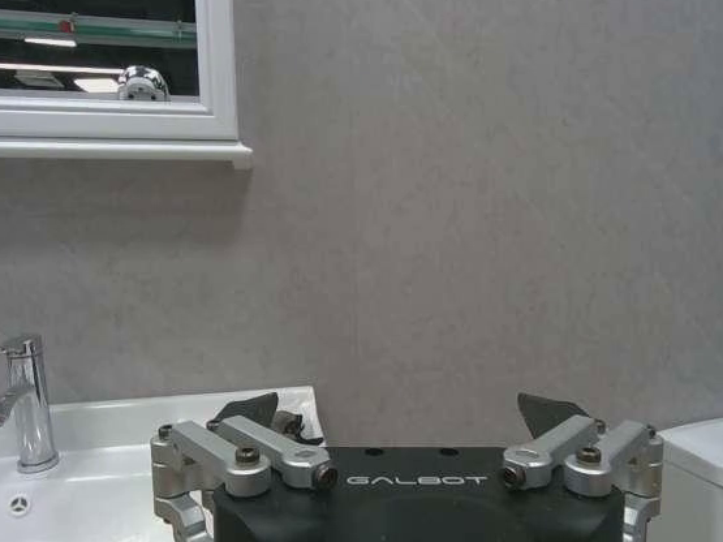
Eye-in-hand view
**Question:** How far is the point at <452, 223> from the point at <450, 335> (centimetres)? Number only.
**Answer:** 20.4

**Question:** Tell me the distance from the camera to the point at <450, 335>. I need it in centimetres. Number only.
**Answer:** 91.9

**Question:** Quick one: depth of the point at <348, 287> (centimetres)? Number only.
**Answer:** 87.0

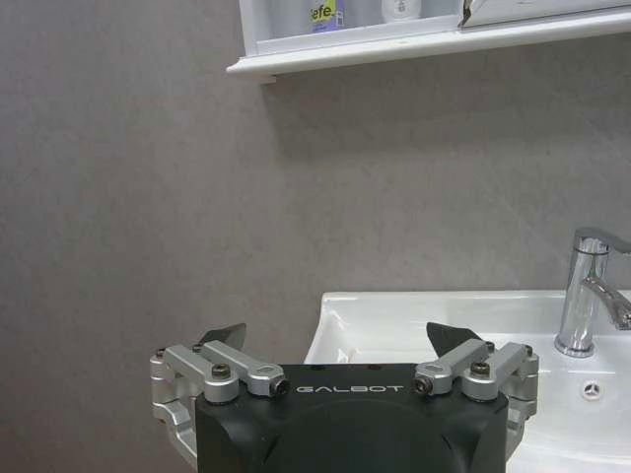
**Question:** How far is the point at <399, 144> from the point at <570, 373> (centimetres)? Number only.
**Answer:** 41.6

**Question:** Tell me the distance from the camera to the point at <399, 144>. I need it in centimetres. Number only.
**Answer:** 60.3

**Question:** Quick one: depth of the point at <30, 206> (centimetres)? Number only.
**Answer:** 75.9

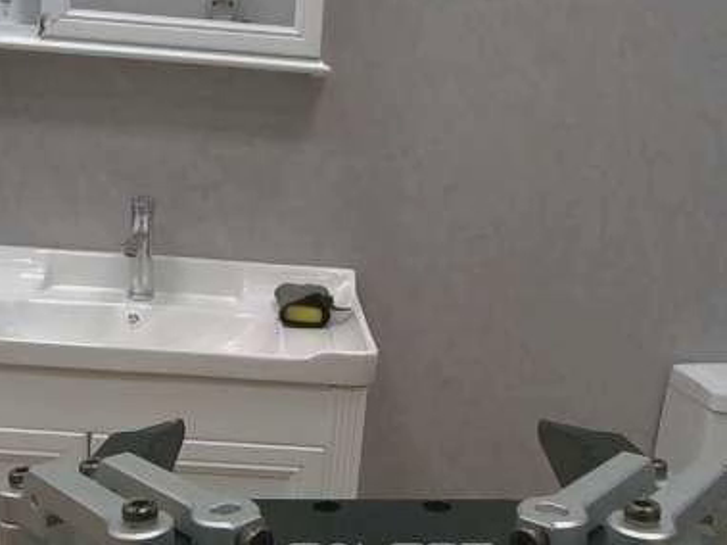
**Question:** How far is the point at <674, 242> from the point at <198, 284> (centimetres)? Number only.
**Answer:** 97.8

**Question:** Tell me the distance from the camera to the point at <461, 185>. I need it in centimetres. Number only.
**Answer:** 148.3

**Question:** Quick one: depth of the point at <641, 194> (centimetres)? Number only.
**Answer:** 154.1

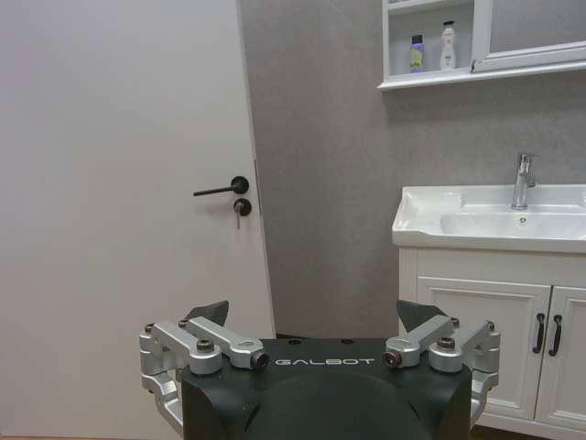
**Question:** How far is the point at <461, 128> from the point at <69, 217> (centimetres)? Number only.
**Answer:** 134.4

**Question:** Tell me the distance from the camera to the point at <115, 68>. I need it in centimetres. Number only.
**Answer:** 96.4

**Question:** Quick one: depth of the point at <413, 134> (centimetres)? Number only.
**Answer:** 133.3

